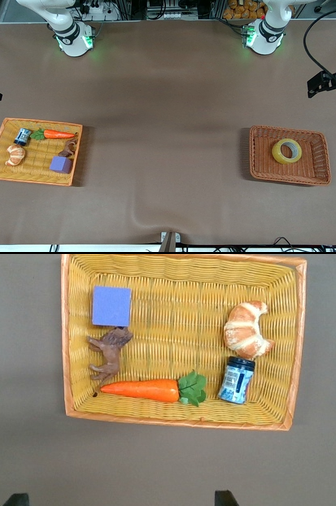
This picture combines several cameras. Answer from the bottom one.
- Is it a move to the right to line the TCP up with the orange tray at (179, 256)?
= Yes
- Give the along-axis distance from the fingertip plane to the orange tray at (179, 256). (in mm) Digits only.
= 356
